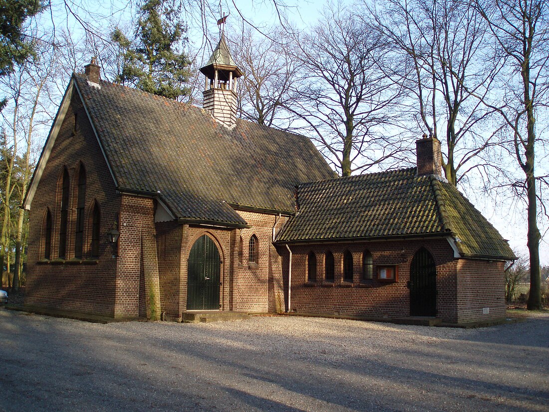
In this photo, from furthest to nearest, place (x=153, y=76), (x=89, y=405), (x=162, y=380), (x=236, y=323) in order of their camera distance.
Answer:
(x=153, y=76) > (x=236, y=323) > (x=162, y=380) > (x=89, y=405)

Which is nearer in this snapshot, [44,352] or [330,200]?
[44,352]

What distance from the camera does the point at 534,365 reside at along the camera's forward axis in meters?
9.96

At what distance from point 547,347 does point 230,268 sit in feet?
34.6

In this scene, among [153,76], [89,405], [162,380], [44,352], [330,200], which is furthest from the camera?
[153,76]

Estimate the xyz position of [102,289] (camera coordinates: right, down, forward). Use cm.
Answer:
(-579, 281, 1728)

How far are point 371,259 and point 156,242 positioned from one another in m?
7.93

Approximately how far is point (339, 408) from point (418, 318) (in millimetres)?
11643

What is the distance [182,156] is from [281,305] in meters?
7.43

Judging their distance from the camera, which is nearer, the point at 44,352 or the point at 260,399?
the point at 260,399

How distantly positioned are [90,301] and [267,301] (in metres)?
6.94

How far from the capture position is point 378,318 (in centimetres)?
1848

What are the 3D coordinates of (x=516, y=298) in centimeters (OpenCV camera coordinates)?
(1425, 543, 3019)

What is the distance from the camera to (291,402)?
6.75m

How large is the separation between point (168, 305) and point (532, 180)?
18.4 m

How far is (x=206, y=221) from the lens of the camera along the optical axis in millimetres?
17469

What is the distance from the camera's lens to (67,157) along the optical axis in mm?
20109

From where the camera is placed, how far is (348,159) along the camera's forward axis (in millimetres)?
33844

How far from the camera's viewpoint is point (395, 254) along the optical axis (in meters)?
18.4

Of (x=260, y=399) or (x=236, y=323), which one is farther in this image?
(x=236, y=323)

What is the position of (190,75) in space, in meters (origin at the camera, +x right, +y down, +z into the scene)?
(-5.43, -8.44, 33.12)

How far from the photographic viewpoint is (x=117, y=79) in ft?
112

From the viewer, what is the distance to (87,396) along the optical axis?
6.74 meters
